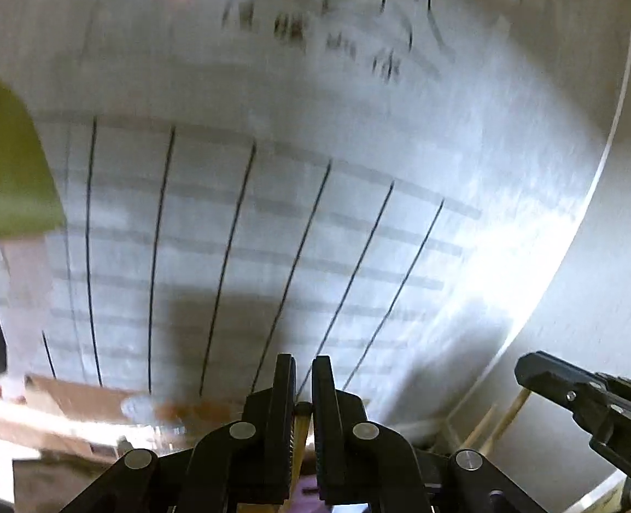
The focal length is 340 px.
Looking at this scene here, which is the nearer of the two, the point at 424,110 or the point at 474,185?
the point at 424,110

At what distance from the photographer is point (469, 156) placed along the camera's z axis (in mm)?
193

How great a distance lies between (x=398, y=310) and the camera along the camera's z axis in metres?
0.246

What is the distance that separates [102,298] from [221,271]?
78mm

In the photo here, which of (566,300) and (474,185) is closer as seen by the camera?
(474,185)

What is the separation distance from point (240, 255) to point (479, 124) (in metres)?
0.168

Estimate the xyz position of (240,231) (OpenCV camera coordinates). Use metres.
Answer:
(-0.041, -0.014, 0.179)

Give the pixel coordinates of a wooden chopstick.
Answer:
(294, 459)

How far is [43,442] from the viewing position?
197mm

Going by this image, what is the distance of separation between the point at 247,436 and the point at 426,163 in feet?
0.571

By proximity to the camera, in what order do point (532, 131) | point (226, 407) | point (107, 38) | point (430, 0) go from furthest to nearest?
point (226, 407)
point (532, 131)
point (430, 0)
point (107, 38)

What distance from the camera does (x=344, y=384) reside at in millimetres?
276

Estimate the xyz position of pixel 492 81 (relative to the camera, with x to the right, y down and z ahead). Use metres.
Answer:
(0.112, -0.111, 0.170)

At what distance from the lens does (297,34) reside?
5.30 inches

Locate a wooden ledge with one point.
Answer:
(81, 398)

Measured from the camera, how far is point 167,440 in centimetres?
24.7

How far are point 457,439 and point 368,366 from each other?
0.211 metres

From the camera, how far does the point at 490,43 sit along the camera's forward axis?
156mm

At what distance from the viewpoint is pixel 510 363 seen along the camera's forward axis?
0.316 meters
